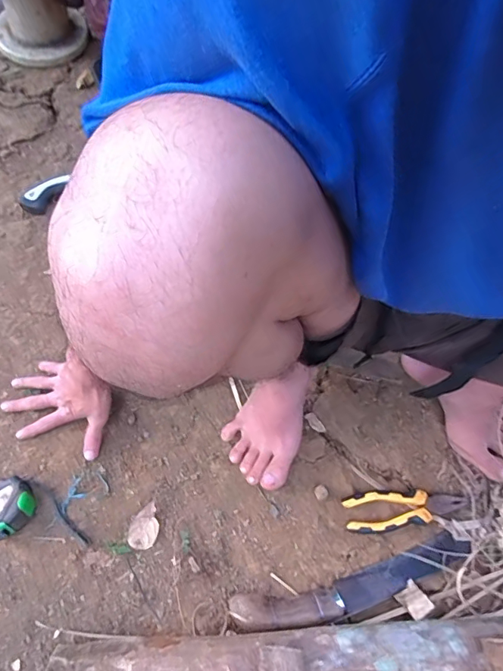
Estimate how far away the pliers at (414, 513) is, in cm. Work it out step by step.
Opposite edges: (343, 507), (466, 504)
Real size parallel to the image plane ~ 15.8 cm
Size in pixels = sqrt((466 - 343)**2 + (507 - 504)**2) = 123 px
Focal length ~ 450 px
Distance from the camera = focal length * real size / size in pixels = 450 * 15.8 / 123 = 57.8 cm
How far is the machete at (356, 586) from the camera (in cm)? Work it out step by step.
Opposite edges: (235, 624), (471, 551)
Real size parallel to the image plane ~ 29.5 cm
Size in pixels = sqrt((471 - 235)**2 + (624 - 551)**2) = 247 px
Distance from the camera = focal length * real size / size in pixels = 450 * 29.5 / 247 = 53.7 cm
